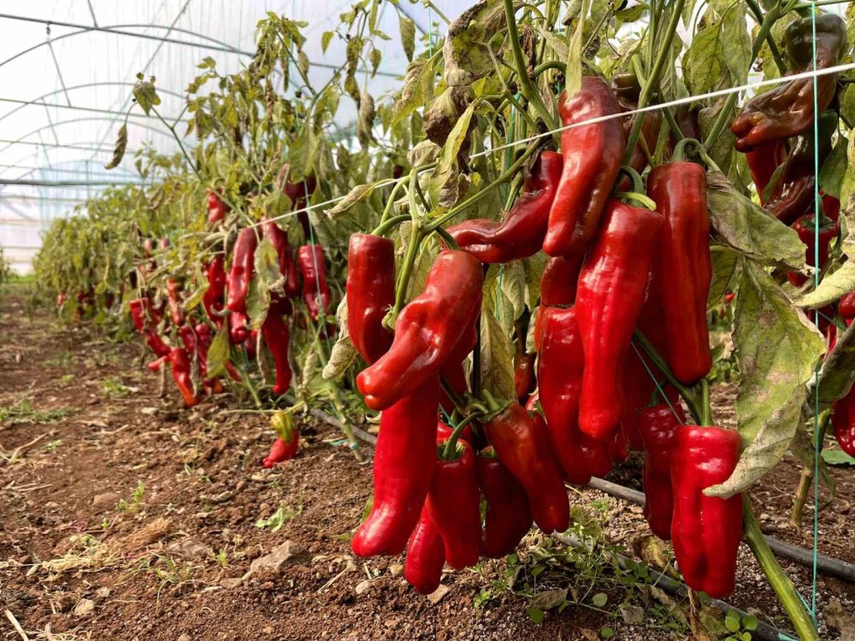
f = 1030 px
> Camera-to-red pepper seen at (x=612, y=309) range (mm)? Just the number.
645
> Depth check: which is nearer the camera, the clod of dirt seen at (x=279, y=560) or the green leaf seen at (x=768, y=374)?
green leaf
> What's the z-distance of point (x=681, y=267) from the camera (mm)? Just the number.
656
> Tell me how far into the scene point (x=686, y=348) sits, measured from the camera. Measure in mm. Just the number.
668
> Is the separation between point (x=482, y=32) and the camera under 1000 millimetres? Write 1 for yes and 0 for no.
1
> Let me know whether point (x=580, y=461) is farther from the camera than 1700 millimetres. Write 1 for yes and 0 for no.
0
